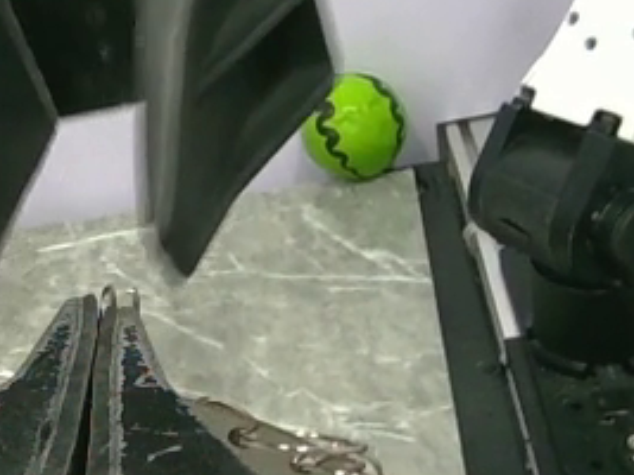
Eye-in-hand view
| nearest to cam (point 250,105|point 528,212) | Point 250,105 |
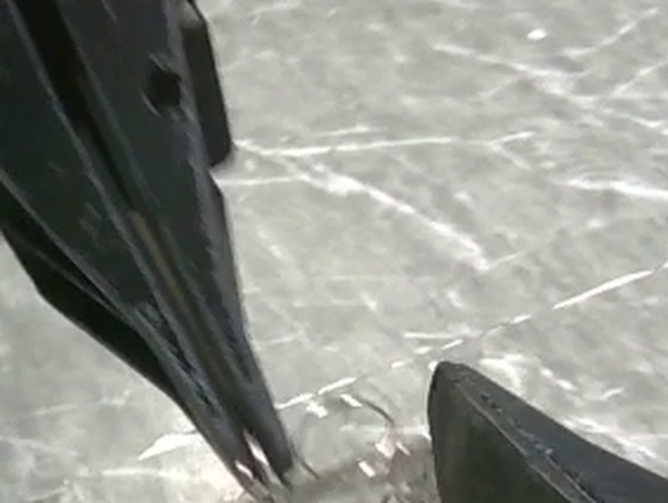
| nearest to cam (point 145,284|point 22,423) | Point 145,284 |
